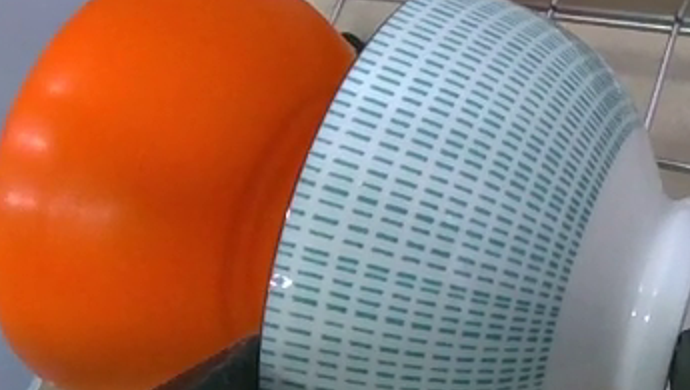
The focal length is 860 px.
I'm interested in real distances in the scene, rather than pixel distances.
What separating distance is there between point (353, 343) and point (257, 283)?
6.4 cm

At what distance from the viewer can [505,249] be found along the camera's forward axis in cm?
12.7

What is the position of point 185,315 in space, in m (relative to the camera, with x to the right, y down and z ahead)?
(-0.031, 0.025, 0.187)

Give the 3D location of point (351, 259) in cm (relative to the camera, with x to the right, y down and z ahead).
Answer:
(0.1, 0.9, 12.7)

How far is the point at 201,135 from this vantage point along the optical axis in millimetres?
177

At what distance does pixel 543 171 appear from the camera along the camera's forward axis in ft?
0.425

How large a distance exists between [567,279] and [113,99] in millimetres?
96

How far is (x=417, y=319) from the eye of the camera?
12.6cm

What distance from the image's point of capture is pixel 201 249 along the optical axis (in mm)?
184

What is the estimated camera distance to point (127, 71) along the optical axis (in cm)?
17.7

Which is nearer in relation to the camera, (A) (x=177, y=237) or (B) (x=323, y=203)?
(B) (x=323, y=203)

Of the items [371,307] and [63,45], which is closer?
[371,307]

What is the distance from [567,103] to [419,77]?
0.025 meters

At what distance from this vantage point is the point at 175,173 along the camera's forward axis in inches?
7.03

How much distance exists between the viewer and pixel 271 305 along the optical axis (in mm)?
129

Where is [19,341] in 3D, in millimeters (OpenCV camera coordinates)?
(-65, 30, 194)

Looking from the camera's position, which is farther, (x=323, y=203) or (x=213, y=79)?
(x=213, y=79)

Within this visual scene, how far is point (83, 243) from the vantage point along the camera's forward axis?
181mm

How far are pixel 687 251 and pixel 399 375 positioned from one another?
53 mm

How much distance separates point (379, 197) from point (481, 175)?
15mm
